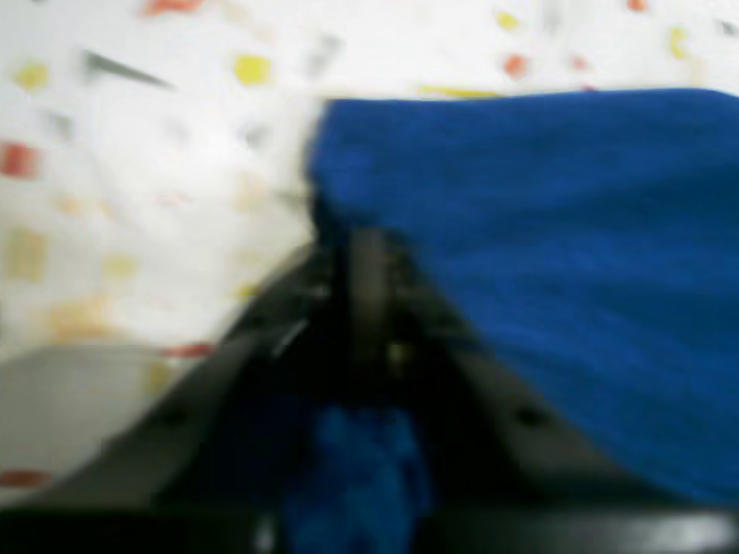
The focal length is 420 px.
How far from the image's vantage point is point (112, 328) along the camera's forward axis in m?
0.10

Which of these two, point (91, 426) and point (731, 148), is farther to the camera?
point (731, 148)

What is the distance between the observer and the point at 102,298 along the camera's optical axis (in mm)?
99

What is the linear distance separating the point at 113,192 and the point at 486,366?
9.6cm

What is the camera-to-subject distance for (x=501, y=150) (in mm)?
122

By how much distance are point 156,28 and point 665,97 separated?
0.15 meters

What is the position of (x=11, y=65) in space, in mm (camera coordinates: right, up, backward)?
(-91, 54, -102)

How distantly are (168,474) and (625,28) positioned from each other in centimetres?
16.2

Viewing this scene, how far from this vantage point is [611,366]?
0.11 metres

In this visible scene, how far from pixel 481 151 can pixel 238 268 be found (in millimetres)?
76

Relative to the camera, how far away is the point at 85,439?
9.4cm

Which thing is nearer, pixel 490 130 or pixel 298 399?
pixel 298 399

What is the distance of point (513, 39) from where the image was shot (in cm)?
12.2

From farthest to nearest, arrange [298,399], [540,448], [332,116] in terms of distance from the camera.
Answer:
[332,116] → [298,399] → [540,448]

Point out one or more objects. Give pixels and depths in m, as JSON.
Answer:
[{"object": "shirt", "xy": [586, 253], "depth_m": 0.124}]

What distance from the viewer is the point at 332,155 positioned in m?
0.11

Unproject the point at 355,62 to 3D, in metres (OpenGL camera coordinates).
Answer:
(-0.004, 0.059, -0.115)

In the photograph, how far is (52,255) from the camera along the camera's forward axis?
0.10 metres
